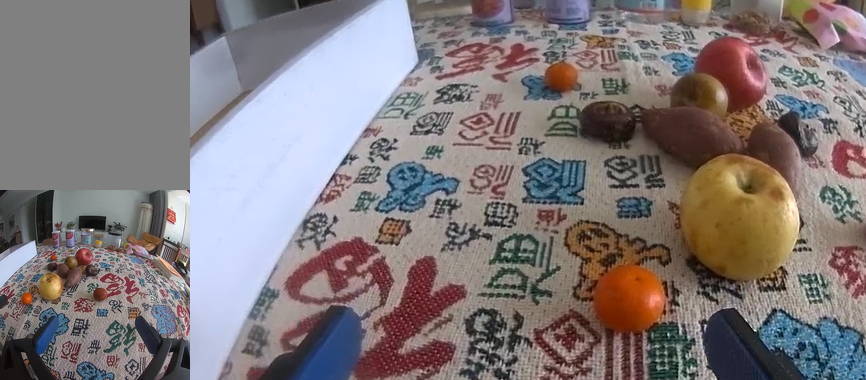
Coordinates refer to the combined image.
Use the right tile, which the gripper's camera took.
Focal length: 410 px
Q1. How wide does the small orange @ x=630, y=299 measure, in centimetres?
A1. 3 cm

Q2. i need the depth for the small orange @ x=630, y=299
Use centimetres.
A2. 18 cm

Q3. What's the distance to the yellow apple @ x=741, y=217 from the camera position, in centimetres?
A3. 18 cm

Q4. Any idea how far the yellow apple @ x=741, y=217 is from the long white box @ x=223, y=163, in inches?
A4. 11 in

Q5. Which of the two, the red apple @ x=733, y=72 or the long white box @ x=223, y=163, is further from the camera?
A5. the red apple

